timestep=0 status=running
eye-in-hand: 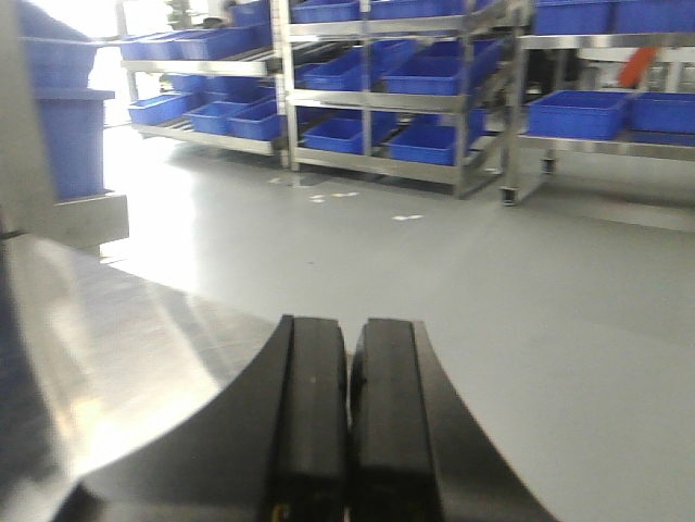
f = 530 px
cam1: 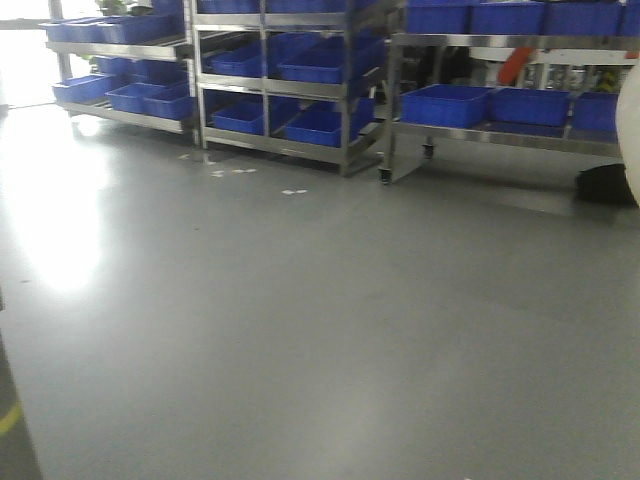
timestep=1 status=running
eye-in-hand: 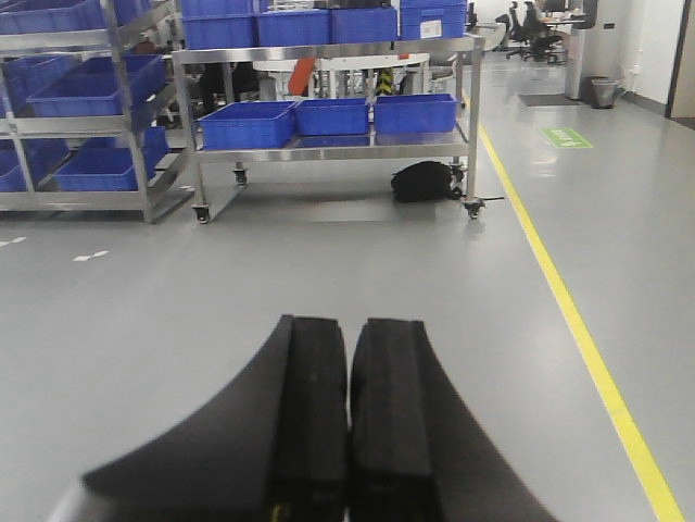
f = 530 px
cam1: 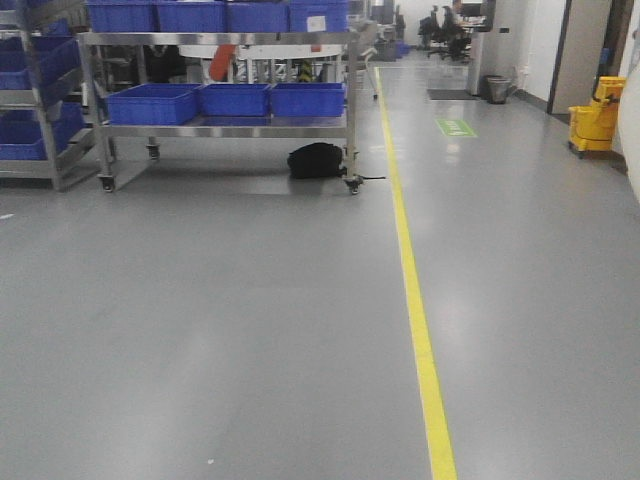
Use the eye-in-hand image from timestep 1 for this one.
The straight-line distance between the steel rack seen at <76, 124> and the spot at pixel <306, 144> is 114 cm.
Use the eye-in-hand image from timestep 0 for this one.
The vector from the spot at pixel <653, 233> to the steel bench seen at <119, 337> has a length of 253 cm.
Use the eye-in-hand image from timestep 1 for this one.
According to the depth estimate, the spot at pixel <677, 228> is 250 cm from the camera.
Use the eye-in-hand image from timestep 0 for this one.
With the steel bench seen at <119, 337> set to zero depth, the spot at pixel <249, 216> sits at 247 cm.
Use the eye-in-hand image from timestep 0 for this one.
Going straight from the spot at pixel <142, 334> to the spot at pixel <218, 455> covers 36 cm.
